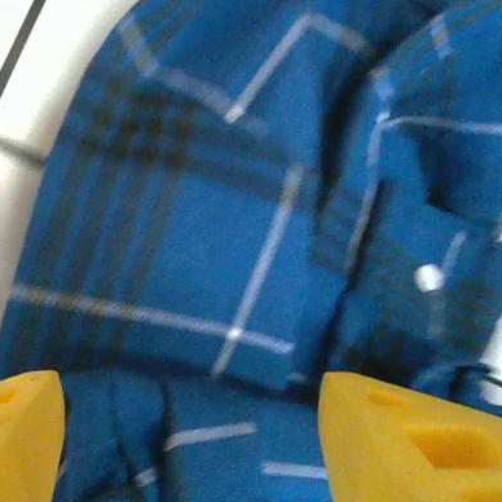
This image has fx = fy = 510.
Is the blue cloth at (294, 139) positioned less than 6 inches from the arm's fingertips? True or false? true
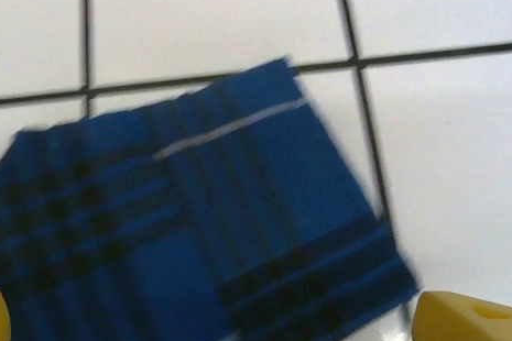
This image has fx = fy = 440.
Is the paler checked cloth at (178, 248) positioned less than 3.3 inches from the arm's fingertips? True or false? true
